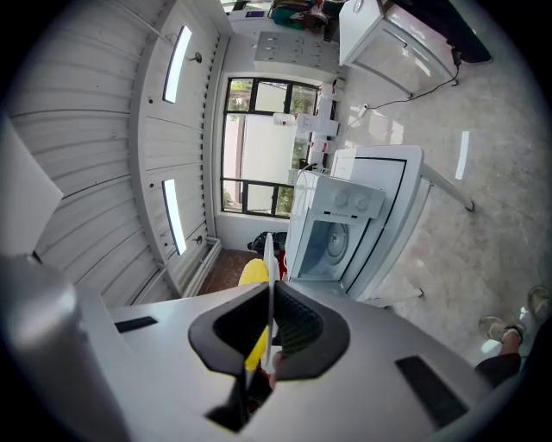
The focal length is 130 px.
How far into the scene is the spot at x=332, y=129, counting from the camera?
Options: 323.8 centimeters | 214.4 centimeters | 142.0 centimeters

214.4 centimeters

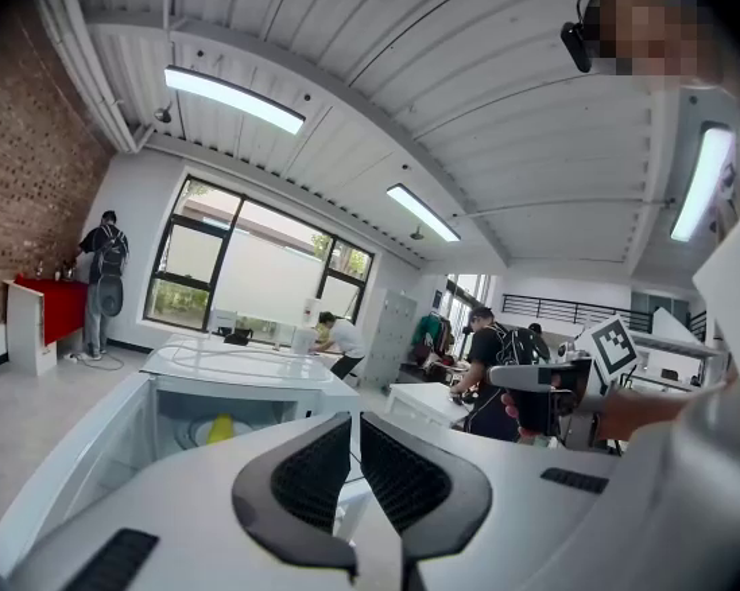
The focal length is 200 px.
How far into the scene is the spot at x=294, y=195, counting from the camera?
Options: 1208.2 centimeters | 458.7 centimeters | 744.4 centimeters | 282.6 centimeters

282.6 centimeters

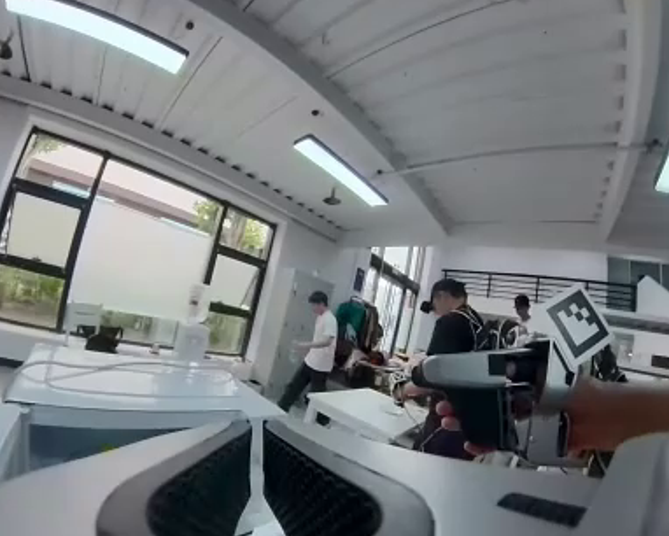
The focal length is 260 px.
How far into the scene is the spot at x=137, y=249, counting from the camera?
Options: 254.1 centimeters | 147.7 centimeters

254.1 centimeters

